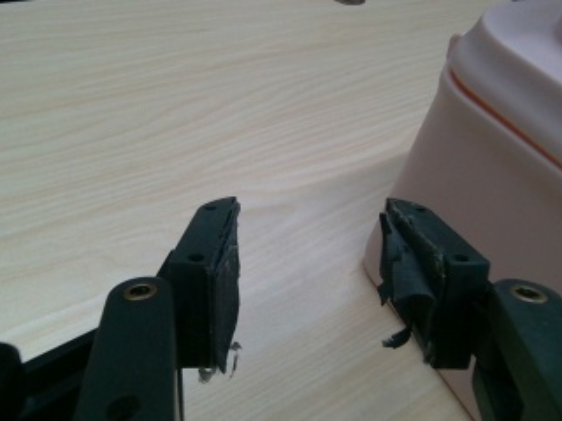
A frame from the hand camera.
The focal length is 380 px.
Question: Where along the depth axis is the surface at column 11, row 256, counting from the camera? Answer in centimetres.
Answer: approx. 21.1cm

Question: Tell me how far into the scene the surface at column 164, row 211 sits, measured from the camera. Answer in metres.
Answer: approx. 0.242m

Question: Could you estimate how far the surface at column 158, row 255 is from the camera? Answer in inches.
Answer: approx. 8.7in

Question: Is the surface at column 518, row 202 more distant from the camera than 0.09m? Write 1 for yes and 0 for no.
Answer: 1

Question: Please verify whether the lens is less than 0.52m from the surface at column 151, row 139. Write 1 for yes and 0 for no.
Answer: 1

